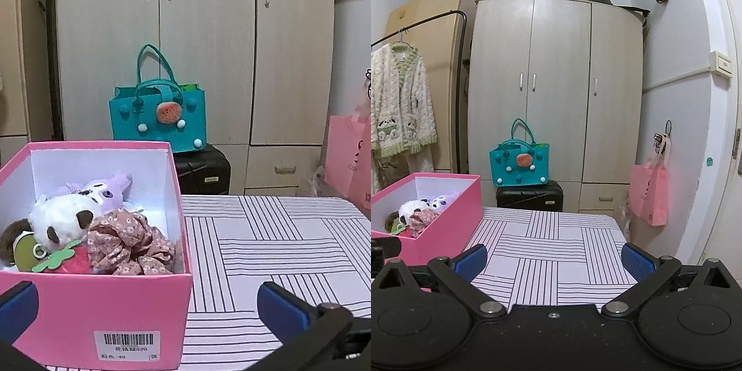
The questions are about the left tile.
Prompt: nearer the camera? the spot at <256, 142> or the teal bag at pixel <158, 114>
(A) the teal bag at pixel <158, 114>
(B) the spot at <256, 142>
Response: A

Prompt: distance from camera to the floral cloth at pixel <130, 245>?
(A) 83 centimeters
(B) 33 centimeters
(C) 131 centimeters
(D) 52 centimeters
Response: B

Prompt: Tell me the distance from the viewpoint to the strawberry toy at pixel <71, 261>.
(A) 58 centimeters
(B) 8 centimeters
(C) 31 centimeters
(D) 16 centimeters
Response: C

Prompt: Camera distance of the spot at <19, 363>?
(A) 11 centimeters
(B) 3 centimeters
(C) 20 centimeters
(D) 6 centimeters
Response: D

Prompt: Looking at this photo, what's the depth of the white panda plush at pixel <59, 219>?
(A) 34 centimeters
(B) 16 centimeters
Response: A

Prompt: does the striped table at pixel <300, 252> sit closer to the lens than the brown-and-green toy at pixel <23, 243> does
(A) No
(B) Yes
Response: A

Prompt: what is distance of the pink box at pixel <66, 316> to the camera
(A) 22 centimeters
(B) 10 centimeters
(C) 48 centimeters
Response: A

